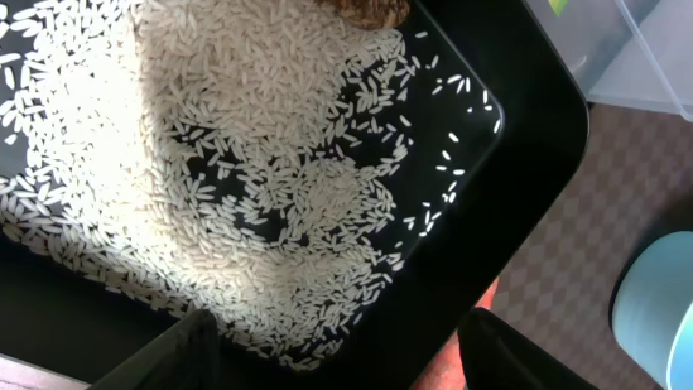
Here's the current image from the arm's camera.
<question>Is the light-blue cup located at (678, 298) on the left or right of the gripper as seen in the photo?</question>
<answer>It's right for the light-blue cup located at (678, 298).</answer>
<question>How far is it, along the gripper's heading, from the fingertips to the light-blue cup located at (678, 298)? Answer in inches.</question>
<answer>Around 4.7 inches forward.</answer>
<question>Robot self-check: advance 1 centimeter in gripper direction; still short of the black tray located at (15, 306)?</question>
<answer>Yes.</answer>
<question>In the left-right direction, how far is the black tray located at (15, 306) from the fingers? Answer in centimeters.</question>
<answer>Approximately 9.7 centimeters left.</answer>
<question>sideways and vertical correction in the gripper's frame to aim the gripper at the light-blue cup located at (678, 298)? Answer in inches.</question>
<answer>It's 8.1 inches right and 3.8 inches down.</answer>
